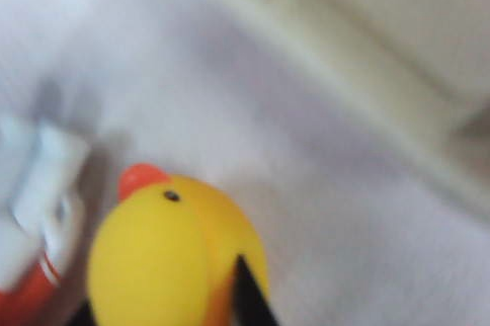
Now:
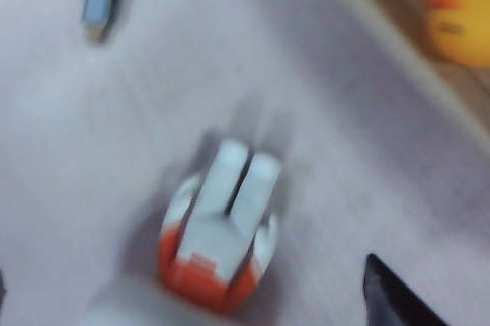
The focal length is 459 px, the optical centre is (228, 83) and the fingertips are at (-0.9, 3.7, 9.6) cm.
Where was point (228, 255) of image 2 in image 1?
[4, 255]
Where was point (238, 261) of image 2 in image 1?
[23, 260]
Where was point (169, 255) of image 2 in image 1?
out of view
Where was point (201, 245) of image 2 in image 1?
out of view
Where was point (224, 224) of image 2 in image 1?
[2, 219]
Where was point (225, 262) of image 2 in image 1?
[0, 264]
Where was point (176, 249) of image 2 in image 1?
out of view
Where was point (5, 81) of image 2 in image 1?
out of view
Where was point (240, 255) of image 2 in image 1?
[24, 253]
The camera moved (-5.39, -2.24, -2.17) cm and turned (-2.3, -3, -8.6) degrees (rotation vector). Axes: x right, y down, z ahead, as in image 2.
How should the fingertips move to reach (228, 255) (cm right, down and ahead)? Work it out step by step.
Match in image 1: (4, 255)
Lens distortion: small
With the camera's turn undone = (4, 255) rotated by (2.3, 3, 8.6) degrees = (15, 198)
Disparity in x = 15 − 228 = -213 px
Pixels from centre = 15 − 228 = -213 px
Depth = (focal length × move right − pixels from centre × move ahead) ÷ disparity = (459 × (-5.39) − (-213) × (-2.17)) ÷ (-213) = (-2474.01 − 462.21) ÷ (-213) = -2936.22 ÷ (-213) = 13.8 cm
Right of the camera = (x − centre x) × depth ÷ focal length = (228 − 228) × 13.8 ÷ 459 = 0.0 cm
Down from the camera = (y − centre y) × depth ÷ focal length = (255 − 83) × 13.8 ÷ 459 = 5.2 cm
From the fingertips = (right, down, depth) − fingertips = (0.0, 5.2, 13.8) − (-0.9, 3.7, 9.6) = (0.9, 1.5, 4.2) cm
Between the fingers? no
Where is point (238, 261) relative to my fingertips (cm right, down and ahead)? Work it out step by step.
Match in image 1: (23, 260)
Lens distortion: small
With the camera's turn undone = (23, 260) rotated by (2.3, 3, 8.6) degrees = (32, 206)
Disparity in x = 32 − 238 = -206 px
Pixels from centre = 32 − 228 = -196 px
Depth = (focal length × move right − pixels from centre × move ahead) ÷ disparity = (459 × (-5.39) − (-196) × (-2.17)) ÷ (-206) = (-2474.01 − 425.32) ÷ (-206) = -2899.33 ÷ (-206) = 14.1 cm
Right of the camera = (x − centre x) × depth ÷ focal length = (238 − 228) × 14.1 ÷ 459 = 0.3 cm
Down from the camera = (y − centre y) × depth ÷ focal length = (261 − 83) × 14.1 ÷ 459 = 5.5 cm
From the fingertips = (right, down, depth) − fingertips = (0.3, 5.5, 14.1) − (-0.9, 3.7, 9.6) = (1.2, 1.8, 4.5) cm
Between the fingers? no
